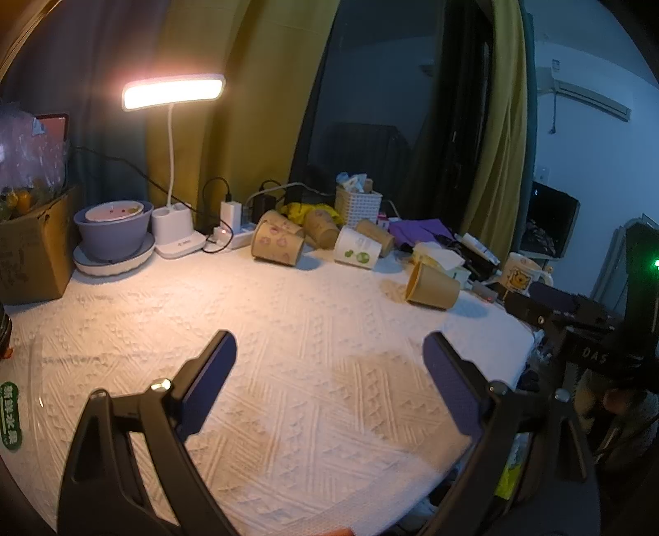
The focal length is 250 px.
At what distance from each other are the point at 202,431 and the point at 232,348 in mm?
130

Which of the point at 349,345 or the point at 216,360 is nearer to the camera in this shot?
the point at 216,360

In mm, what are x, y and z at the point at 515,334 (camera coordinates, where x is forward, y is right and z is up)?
(353, 344, -123)

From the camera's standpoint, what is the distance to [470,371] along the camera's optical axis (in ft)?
0.259

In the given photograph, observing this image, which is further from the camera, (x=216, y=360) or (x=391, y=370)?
(x=391, y=370)

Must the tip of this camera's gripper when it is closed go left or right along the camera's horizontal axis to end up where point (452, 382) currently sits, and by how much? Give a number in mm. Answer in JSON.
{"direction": "right", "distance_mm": 49}

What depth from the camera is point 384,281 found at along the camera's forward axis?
18.31 inches

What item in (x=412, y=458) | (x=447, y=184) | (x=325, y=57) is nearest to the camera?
(x=412, y=458)

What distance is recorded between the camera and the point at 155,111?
1.027ft

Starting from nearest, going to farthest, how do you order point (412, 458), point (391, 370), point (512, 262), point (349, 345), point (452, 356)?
1. point (452, 356)
2. point (412, 458)
3. point (391, 370)
4. point (349, 345)
5. point (512, 262)

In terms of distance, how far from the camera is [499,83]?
750mm

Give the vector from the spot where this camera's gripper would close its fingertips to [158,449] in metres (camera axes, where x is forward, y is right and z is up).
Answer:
(-0.089, -0.045, -0.014)

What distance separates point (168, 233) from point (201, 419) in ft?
1.492

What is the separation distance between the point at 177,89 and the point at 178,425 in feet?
1.257

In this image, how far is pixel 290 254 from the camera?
17.36 inches

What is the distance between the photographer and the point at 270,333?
295 mm

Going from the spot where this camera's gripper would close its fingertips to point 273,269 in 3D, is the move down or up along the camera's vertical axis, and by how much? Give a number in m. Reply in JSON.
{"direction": "up", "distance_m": 0.029}

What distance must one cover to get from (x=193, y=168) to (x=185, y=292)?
0.862 feet

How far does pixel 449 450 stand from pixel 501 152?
1.260 metres

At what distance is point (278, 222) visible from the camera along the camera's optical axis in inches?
19.75

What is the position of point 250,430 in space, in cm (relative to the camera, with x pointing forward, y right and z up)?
(17.6, -6.6, -14.1)

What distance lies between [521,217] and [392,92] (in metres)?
0.846

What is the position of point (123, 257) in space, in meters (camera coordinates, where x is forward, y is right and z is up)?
(0.326, -0.349, 0.016)

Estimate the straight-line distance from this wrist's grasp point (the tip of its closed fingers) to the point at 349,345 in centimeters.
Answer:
18.4

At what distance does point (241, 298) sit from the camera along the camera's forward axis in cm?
34.9

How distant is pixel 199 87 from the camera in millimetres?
260

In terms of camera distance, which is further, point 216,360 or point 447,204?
point 447,204
